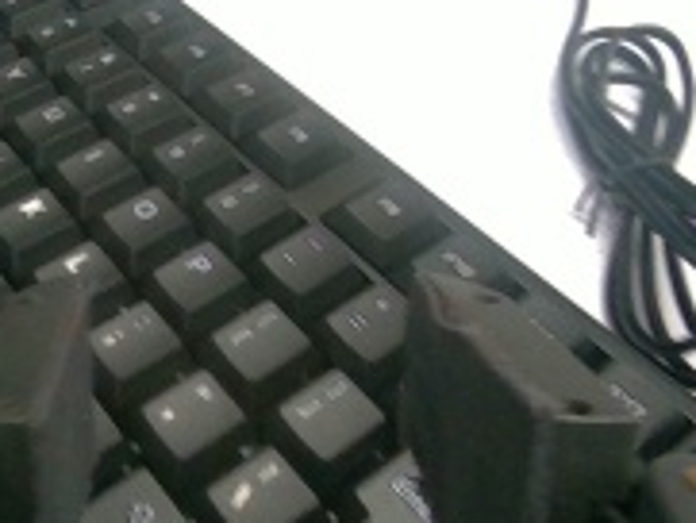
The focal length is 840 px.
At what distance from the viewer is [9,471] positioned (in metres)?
0.068

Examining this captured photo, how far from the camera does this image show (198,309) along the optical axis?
0.506 feet

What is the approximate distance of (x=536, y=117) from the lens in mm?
240

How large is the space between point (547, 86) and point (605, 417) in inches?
7.37

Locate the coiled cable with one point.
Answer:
(667,221)

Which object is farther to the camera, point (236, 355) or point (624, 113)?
point (624, 113)

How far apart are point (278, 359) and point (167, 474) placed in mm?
28

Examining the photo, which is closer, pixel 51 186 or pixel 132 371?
pixel 132 371

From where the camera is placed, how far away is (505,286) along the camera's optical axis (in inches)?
6.60

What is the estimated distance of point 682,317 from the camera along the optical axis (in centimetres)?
19.0

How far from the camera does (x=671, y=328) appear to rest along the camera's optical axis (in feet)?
0.632

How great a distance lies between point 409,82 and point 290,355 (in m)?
0.118

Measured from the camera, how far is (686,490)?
0.072 metres

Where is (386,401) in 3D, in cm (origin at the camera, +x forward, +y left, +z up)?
(14.9, -0.6, -2.5)

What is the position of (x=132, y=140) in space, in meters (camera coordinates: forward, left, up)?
(0.183, 0.048, 0.027)

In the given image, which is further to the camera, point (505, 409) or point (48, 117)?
point (48, 117)

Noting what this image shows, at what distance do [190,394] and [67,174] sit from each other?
61mm

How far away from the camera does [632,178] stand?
0.209m
